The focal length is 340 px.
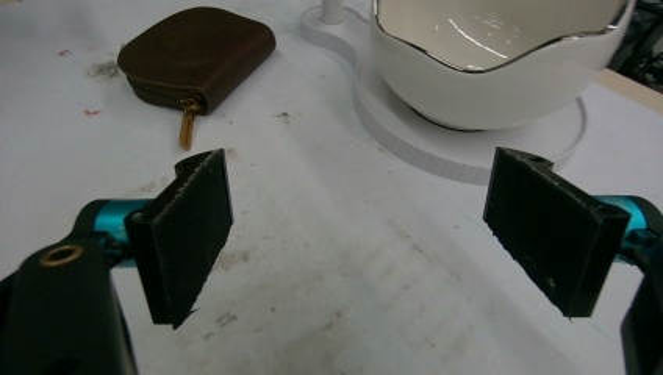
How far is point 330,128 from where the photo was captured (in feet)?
0.78

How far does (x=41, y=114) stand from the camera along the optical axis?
0.780 feet

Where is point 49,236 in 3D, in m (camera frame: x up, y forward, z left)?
(-0.026, 0.176, 0.147)

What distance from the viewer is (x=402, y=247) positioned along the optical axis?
179 millimetres

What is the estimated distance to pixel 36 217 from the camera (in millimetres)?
184

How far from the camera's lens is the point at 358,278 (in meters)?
0.17

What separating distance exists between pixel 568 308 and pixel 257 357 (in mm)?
117

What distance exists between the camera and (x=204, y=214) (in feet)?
0.30

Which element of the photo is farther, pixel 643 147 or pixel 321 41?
pixel 321 41

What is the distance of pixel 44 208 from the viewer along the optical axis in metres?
0.19

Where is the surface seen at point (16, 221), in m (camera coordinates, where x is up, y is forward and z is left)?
(-0.018, 0.182, 0.170)

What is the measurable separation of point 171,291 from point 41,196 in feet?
0.59

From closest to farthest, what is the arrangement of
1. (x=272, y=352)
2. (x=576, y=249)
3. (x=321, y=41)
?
1. (x=576, y=249)
2. (x=272, y=352)
3. (x=321, y=41)

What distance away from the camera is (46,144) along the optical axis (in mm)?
219

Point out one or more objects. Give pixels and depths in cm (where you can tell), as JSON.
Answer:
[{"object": "pouch", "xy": [196, 55], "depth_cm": 24.4}, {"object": "bowl", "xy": [501, 53]}]

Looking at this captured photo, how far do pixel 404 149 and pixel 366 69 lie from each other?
84 mm

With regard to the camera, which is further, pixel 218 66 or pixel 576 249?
pixel 218 66

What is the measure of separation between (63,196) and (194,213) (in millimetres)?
161
